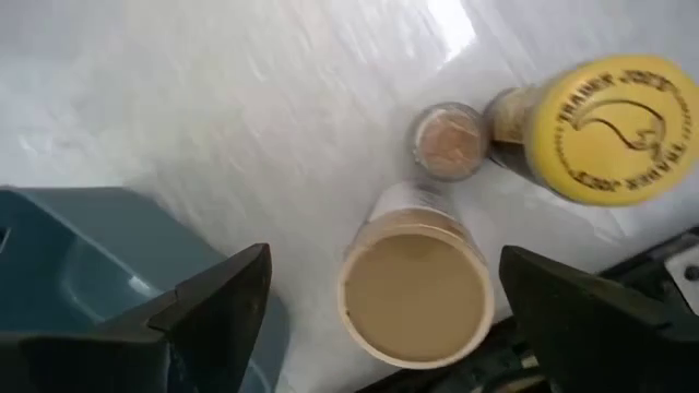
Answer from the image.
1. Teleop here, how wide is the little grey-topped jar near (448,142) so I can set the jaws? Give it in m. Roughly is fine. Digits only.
0.04
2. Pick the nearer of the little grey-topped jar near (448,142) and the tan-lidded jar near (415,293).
tan-lidded jar
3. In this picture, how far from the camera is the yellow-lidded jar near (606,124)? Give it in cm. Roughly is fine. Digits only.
11
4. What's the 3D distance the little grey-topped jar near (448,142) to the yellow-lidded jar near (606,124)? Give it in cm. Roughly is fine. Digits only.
7
